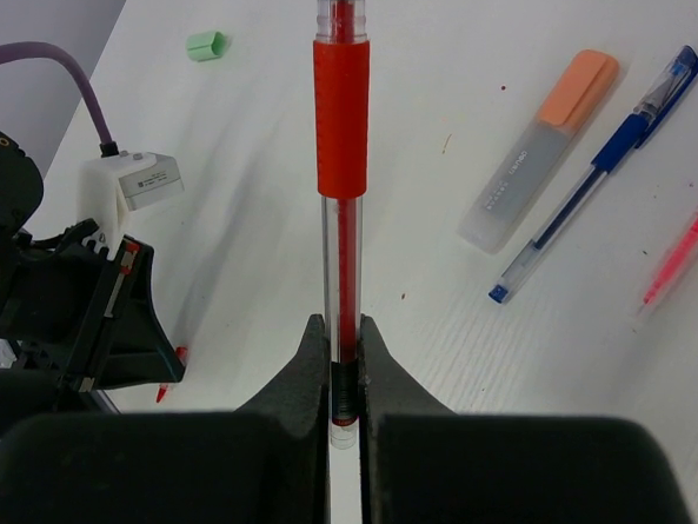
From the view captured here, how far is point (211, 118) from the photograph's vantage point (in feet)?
1.388

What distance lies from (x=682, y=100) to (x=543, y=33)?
0.086 m

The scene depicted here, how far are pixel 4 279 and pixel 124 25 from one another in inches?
17.87

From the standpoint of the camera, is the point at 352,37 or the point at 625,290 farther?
the point at 625,290

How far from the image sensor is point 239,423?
0.115ft

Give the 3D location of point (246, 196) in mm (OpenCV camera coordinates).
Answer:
(-83, -53, 372)

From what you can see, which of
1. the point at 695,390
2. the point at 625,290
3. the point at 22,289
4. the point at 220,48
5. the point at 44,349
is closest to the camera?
the point at 695,390

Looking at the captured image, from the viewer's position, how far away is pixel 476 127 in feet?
0.902

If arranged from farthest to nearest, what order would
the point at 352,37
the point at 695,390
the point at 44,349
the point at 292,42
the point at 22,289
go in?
the point at 292,42
the point at 44,349
the point at 22,289
the point at 695,390
the point at 352,37

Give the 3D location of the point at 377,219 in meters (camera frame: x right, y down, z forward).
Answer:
(0.018, -0.027, 0.299)

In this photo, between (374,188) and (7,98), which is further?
(7,98)

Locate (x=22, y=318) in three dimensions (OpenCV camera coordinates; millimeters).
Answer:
(-182, 32, 255)

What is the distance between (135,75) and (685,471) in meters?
0.587

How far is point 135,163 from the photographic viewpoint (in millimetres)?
280

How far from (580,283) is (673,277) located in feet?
0.125

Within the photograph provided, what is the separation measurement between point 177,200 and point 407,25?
0.249m

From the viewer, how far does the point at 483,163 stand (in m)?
0.267

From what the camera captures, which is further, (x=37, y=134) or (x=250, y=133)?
(x=37, y=134)

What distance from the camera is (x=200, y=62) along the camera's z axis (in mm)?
454

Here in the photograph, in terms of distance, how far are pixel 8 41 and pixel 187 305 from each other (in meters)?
0.448

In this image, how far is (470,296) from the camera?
0.832 feet

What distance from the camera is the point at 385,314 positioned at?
0.917 feet

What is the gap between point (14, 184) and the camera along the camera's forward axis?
20.2 cm
